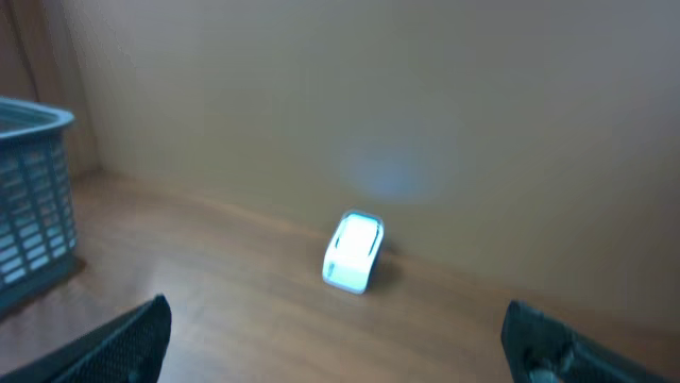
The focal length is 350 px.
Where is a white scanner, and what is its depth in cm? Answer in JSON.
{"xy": [357, 237], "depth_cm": 67.6}
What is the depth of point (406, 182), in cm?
69.5
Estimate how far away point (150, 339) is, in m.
0.084
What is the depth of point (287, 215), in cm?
84.8
